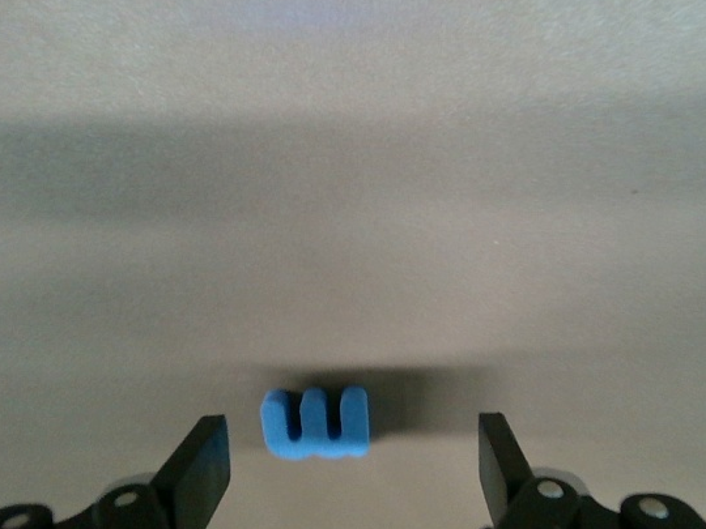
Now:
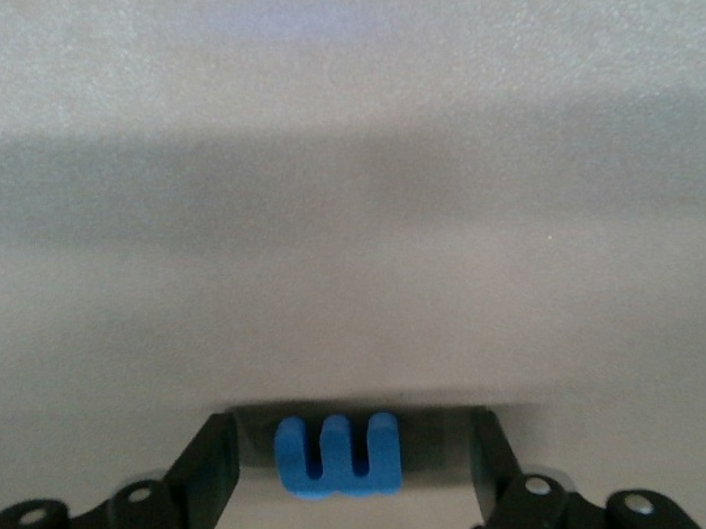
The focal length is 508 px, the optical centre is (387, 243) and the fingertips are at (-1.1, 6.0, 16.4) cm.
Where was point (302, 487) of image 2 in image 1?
[284, 448]
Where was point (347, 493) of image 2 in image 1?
[322, 453]
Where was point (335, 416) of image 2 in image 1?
[315, 388]
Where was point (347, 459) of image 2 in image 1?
[323, 425]
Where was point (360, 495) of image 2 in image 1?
[333, 455]
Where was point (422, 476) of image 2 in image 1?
[388, 435]
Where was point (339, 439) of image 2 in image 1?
[318, 410]
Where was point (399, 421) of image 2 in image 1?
[370, 393]
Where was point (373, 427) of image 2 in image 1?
[347, 399]
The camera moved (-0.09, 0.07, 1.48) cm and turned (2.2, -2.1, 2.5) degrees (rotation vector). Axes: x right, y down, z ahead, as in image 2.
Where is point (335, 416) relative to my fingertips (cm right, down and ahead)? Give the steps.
Same point in image 1: (315, 388)
Lens distortion: small
With the camera's turn undone = (315, 388) rotated by (-2.2, 2.1, -2.5) degrees = (340, 411)
Parallax in x = 340 − 335 = 5 px, too small to triangulate
Depth by eye ≈ 15.1 cm
Right of the camera = (x − centre x) × depth ÷ focal length = (335 − 387) × 15.1 ÷ 508 = -1.5 cm
Down from the camera = (y − centre y) × depth ÷ focal length = (416 − 243) × 15.1 ÷ 508 = 5.1 cm
From the fingertips = (right, down, depth) − fingertips = (-1.5, 5.1, 15.1) − (-1.1, 6.0, 16.4) = (-0.4, -0.9, -1.3) cm
Between the fingers? yes
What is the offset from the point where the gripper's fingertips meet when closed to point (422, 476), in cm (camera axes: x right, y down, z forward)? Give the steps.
Same point in image 1: (388, 435)
Lens distortion: small
With the camera's turn undone = (388, 435) rotated by (-2.2, 2.1, -2.5) degrees = (416, 457)
Parallax in y = 457 − 476 = -19 px
Pixels from centre = 457 − 243 = 214 px
Depth = (focal length × move down − pixels from centre × move ahead) ÷ parallax = (508 × 0.07 − 214 × 1.48) ÷ (-19) = (35.56 − 316.72) ÷ (-19) = -281.16 ÷ (-19) = 14.8 cm
Right of the camera = (x − centre x) × depth ÷ focal length = (422 − 387) × 14.8 ÷ 508 = 1.0 cm
Down from the camera = (y − centre y) × depth ÷ focal length = (476 − 243) × 14.8 ÷ 508 = 6.8 cm
From the fingertips = (right, down, depth) − fingertips = (1.0, 6.8, 14.8) − (-1.1, 6.0, 16.4) = (2.1, 0.8, -1.6) cm
Between the fingers? maybe
